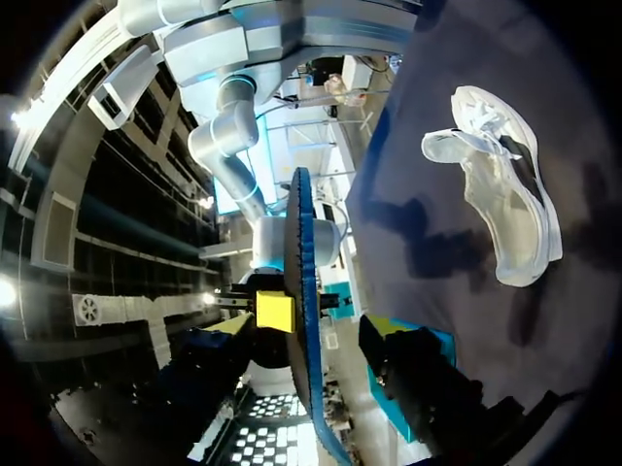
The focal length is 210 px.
Point (201,227) and point (193,314): which one is nearer to the camera?
Answer: point (193,314)
Point (394,242) is how far from point (387,274)? Give it in centimeters.
Answer: 15.2 cm
Distance of point (369,270) relative to point (201,227)? Give it in centimeters.
Answer: 590.1 cm
Estimate the distance from the camera to point (369,270). Give it in centimeters.
Answer: 92.3 cm
